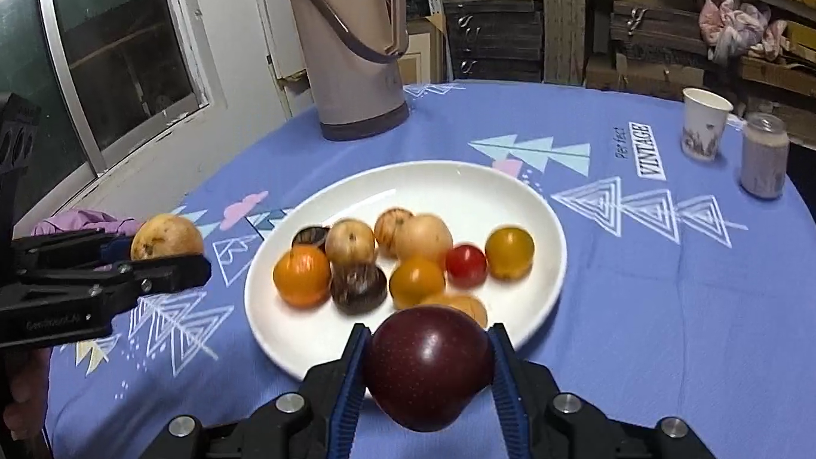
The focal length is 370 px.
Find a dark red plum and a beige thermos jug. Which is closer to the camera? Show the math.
Dark red plum: pixel (430, 367), depth: about 9.4 cm
Beige thermos jug: pixel (352, 30), depth: about 46.2 cm
Compare the depths: 9.4 < 46.2
Closer to the camera: dark red plum
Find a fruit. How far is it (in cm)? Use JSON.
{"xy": [165, 237], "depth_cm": 15.4}
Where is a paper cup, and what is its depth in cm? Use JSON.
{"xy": [705, 124], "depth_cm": 34.6}
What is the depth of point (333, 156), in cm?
52.2
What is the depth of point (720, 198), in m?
0.32
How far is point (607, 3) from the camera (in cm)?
103.3
